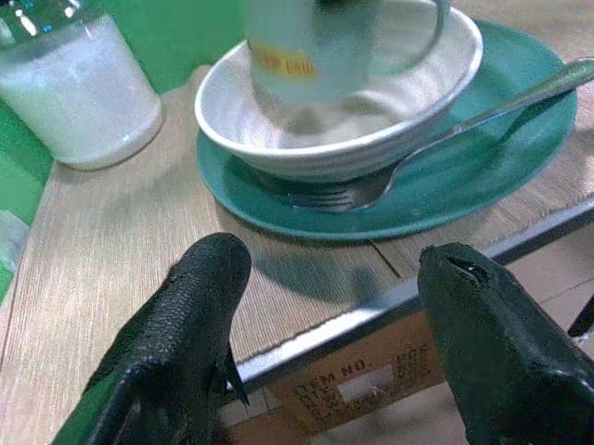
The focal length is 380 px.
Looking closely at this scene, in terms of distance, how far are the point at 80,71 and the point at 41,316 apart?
0.175 metres

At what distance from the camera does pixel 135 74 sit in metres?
0.322

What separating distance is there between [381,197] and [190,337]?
16.2 cm

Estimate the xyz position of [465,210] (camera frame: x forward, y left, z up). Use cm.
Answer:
(17.2, -7.6, 0.6)

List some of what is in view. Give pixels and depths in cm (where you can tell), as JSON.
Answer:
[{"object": "silver metal fork", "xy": [525, 99], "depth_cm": 20.3}, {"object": "white ribbed ceramic bowl", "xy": [408, 116]}, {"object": "round teal plate", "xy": [482, 176], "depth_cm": 19.6}, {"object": "yellow label", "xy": [294, 66], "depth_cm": 20.0}]

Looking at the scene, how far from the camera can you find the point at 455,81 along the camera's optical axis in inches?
7.30

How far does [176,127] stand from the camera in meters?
0.336

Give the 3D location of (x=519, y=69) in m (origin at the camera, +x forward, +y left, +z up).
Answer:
(0.228, -0.134, 0.094)

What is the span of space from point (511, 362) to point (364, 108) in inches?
8.25

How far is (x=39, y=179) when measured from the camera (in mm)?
310

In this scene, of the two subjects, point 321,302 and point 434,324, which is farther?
point 321,302

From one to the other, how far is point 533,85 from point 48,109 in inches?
12.93

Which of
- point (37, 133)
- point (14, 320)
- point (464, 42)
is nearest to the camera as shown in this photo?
point (464, 42)

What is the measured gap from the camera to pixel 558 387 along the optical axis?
0.181ft

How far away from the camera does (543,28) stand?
29.8 centimetres

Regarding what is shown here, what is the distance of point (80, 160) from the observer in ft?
1.023

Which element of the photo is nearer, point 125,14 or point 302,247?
point 302,247

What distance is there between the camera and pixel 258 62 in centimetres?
21.2
